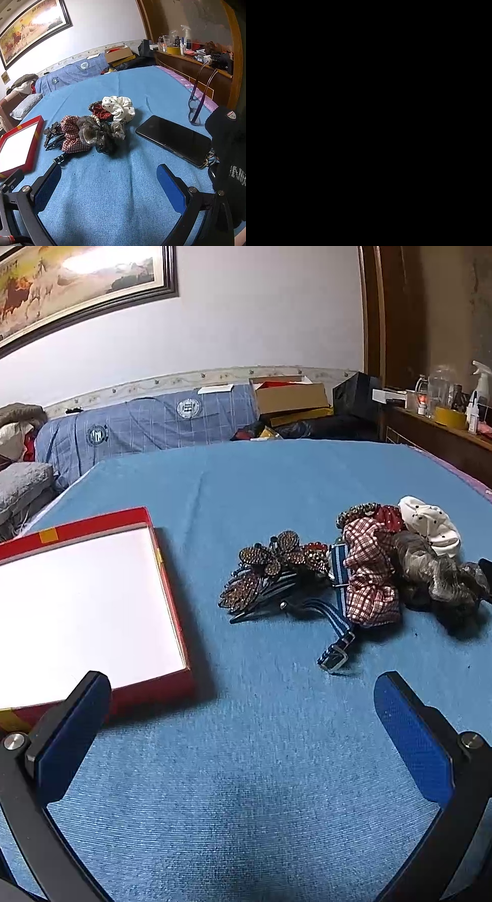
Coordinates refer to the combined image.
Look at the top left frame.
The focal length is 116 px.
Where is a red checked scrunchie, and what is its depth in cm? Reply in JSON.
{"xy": [73, 136], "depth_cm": 24.4}
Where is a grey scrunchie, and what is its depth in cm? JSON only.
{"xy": [90, 130], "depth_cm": 21.5}
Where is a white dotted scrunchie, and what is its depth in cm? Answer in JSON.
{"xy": [120, 109], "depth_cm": 25.5}
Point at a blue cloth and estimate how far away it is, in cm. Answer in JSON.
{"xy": [110, 198], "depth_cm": 16.4}
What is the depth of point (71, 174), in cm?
21.7
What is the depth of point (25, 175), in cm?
23.9
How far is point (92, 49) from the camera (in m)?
1.571
